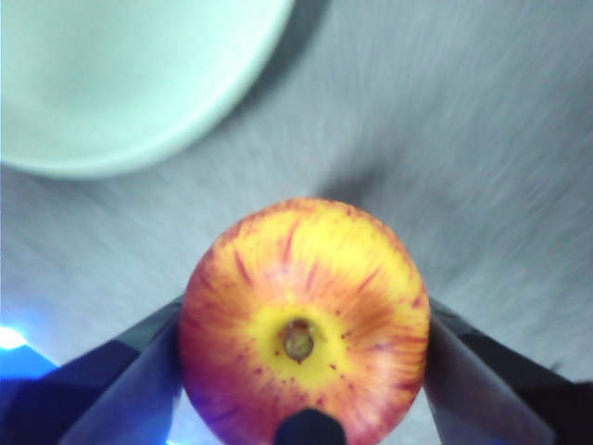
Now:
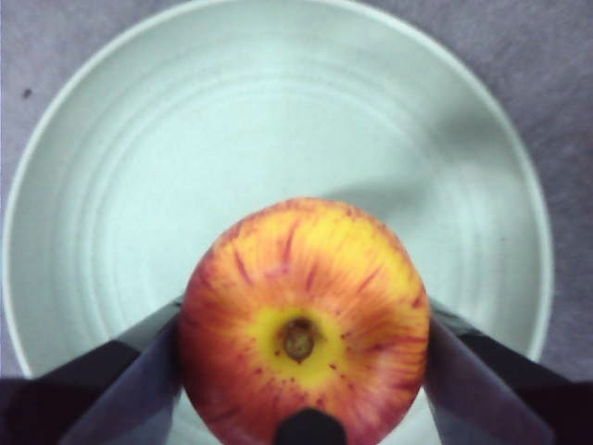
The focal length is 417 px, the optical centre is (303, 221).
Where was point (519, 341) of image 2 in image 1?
out of view
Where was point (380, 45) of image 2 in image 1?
out of view
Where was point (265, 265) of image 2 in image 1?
moved
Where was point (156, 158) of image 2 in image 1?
out of view
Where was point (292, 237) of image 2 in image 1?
moved
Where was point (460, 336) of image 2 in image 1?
on the gripper
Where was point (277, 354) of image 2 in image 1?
moved
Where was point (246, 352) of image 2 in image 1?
moved
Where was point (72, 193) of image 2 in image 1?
out of view
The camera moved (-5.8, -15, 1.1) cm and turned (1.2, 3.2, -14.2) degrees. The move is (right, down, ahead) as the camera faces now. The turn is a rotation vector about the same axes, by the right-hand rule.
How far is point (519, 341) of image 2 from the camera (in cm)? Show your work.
Same point in image 1: out of view, so can't triangulate
Depth ≈ 15.0 cm
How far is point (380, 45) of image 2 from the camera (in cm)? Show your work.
Same point in image 1: out of view, so can't triangulate
Depth ≈ 15.4 cm
